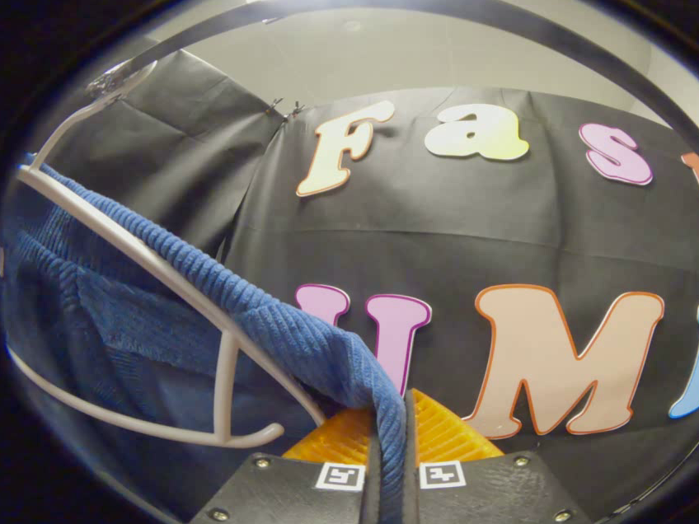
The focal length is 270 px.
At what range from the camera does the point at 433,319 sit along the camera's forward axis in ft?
1.308

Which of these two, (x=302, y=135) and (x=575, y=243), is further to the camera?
(x=302, y=135)

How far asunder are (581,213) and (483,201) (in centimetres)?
19.5

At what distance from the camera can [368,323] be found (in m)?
0.459

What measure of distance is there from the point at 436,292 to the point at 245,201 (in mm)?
648

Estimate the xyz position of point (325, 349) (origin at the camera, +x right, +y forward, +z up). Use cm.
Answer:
(-1.2, 10.9, -4.3)

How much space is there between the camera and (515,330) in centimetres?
30.9

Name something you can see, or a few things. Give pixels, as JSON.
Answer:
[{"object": "black rail", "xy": [525, 28]}]

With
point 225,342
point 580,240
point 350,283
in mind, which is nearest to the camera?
point 225,342

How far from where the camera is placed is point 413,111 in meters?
0.604

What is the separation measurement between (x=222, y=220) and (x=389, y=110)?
23.07 inches

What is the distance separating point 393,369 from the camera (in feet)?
1.334

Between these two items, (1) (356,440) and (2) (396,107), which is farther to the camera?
(2) (396,107)

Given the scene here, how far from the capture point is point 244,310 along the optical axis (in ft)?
0.352

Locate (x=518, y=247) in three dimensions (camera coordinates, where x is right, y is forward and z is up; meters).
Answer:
(0.272, 0.361, 0.032)

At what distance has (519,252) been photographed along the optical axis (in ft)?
1.174

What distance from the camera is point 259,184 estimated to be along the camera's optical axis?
0.776 metres

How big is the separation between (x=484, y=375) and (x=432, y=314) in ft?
0.468
